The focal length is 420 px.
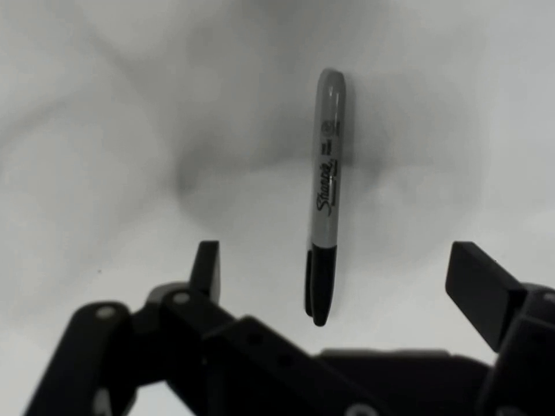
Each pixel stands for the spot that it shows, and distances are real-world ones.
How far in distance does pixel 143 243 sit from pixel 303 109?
0.11m

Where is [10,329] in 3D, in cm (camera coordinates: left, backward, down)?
(15.3, -23.3, 6.9)

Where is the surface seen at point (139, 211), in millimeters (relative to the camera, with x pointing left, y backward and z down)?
(72, -216, 2)

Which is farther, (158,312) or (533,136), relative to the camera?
(533,136)

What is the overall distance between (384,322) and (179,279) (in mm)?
123

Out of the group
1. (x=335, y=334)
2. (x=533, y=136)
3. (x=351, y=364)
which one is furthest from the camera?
(x=335, y=334)

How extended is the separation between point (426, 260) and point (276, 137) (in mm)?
110

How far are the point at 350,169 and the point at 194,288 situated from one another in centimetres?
12.2

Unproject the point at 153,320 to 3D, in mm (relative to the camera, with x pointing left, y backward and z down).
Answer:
(33, -111, 30)

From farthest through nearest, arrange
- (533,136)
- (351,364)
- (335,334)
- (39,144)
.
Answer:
(335,334)
(533,136)
(39,144)
(351,364)

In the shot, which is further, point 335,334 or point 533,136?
point 335,334

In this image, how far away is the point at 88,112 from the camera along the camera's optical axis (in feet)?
0.64

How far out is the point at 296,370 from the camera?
0.08 metres

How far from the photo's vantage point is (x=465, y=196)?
0.23 metres

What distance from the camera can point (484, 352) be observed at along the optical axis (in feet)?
0.88

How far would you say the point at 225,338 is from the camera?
9.1 cm

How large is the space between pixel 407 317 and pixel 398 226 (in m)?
0.06

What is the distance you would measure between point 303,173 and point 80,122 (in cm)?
11.1

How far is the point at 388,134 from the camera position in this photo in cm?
21.4

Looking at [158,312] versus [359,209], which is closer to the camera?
[158,312]

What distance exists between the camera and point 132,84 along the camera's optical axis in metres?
0.19

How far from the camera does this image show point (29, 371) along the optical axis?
24.5 cm

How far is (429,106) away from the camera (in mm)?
211
